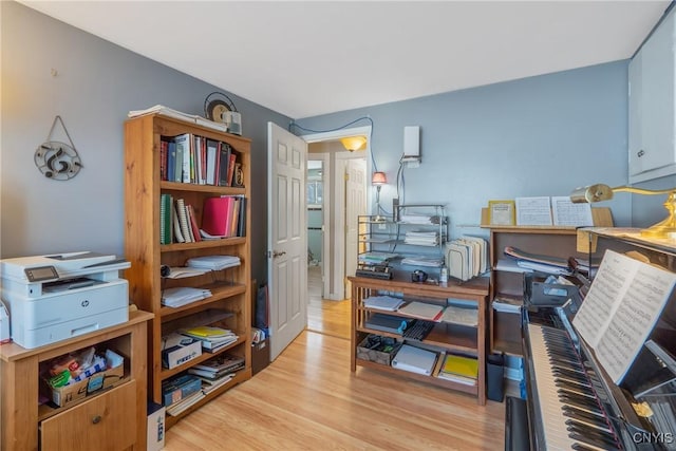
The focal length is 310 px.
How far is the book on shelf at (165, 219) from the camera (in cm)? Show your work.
Opposite edges: (166, 194), (166, 244)
Real size ≈ 28.3 cm
Apparent size = 244 − 194 = 50 px
Distance from the camera = focal length × real size ÷ apparent size = 310 × 28.3 ÷ 50 = 175.5 cm
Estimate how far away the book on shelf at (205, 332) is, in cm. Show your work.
Opposite edges: (182, 332), (232, 332)
Real size ≈ 33.4 cm
Apparent size = 232 − 182 = 50 px
Distance from the camera = focal length × real size ÷ apparent size = 310 × 33.4 ÷ 50 = 207.1 cm
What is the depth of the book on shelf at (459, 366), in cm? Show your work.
Opposite edges: (443, 362), (478, 369)
Real size ≈ 25.2 cm
Apparent size = √((478 − 443)² + (369 − 362)²) = 36 px
Distance from the camera = focal length × real size ÷ apparent size = 310 × 25.2 ÷ 36 = 217.0 cm
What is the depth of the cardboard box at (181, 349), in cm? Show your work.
Opposite edges: (161, 351), (202, 351)
Real size ≈ 24.7 cm
Apparent size = 202 − 161 = 41 px
Distance from the camera = focal length × real size ÷ apparent size = 310 × 24.7 ÷ 41 = 186.8 cm
